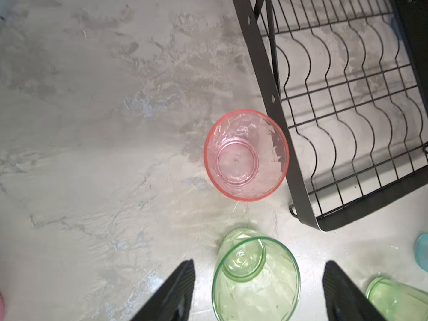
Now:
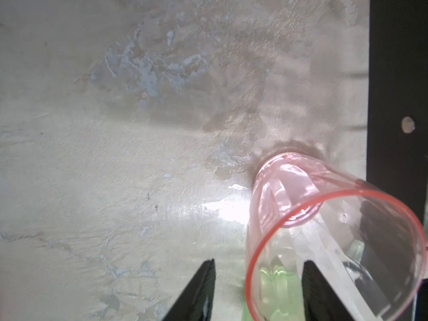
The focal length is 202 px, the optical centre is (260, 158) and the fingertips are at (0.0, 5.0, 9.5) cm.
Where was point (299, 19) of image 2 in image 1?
[224, 74]
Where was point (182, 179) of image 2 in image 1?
[167, 164]
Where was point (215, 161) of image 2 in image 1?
[188, 150]
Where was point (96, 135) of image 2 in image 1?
[114, 141]
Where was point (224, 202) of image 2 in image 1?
[196, 177]
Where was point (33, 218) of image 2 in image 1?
[60, 205]
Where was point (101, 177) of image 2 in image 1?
[113, 169]
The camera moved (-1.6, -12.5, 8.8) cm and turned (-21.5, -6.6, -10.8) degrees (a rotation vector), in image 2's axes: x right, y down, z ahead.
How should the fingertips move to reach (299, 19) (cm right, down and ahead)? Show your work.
Match in image 1: (224, 74)
Lens distortion: small, but non-square pixels can throw off triangulation
Depth ≈ 14.1 cm
Right of the camera ≈ 2.8 cm
Down from the camera ≈ -9.2 cm
Offset = (right, down, depth) - fingertips = (2.8, -9.2, 14.1) - (0.0, 5.0, 9.5) = (2.8, -14.2, 4.6) cm
Would closing now pinch that exact spot? no
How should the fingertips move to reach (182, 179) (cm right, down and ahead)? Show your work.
Match in image 1: (167, 164)
Lens distortion: small
With the camera's turn undone = (167, 164) rotated by (21.5, 6.6, 10.8) degrees = (196, 71)
Shift in y = 71 - 179 = -108 px
Pixels from centre = 71 - 158 = -87 px
Depth = (focal length · move down - pixels from centre · move ahead) / shift = (202 · (-12.5) - (-87) · 8.8) / (-108) = (-2525 - (-765.6)) / (-108) = -1759.4 / (-108) = 16.3 cm
Right of the camera = (x - centre x) · depth / focal length = (182 - 260) · 16.3 / 202 = -6.3 cm
Down from the camera = (y - centre y) · depth / focal length = (179 - 158) · 16.3 / 202 = 1.7 cm
Offset = (right, down, depth) - fingertips = (-6.3, 1.7, 16.3) - (0.0, 5.0, 9.5) = (-6.3, -3.3, 6.8) cm
Would closing now pinch that exact spot? no
